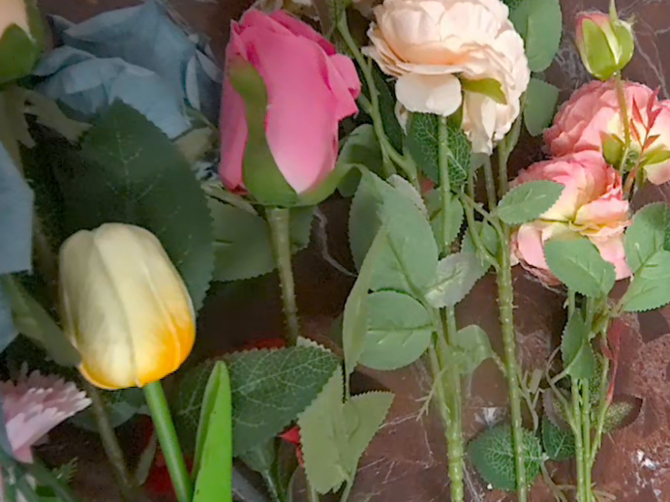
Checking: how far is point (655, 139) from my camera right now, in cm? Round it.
Its depth is about 31 cm.
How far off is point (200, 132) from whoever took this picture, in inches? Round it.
The depth is 9 in.
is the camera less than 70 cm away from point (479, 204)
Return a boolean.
true
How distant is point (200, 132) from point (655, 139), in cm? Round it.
Approximately 22 cm.
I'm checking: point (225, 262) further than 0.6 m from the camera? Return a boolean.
false
